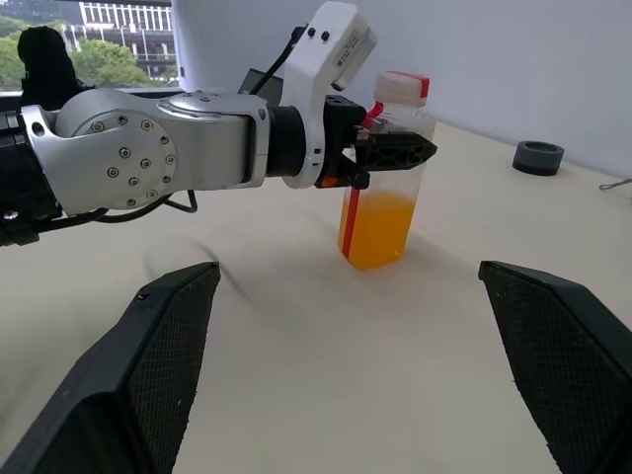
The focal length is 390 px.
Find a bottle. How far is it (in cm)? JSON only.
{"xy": [376, 219], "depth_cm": 31.8}
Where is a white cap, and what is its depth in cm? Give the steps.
Pixel: (396, 88)
Endpoints: (376, 85), (428, 91)
Size in the image = √((428 − 376)² + (91 − 85)²) = 52 px
True size ≈ 3.6 cm
Distance from the camera = focal length × true size ÷ size in the image = 390 × 3.6 ÷ 52 = 27.0 cm
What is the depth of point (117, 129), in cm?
20.2
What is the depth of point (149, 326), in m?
0.07
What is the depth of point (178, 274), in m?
0.09
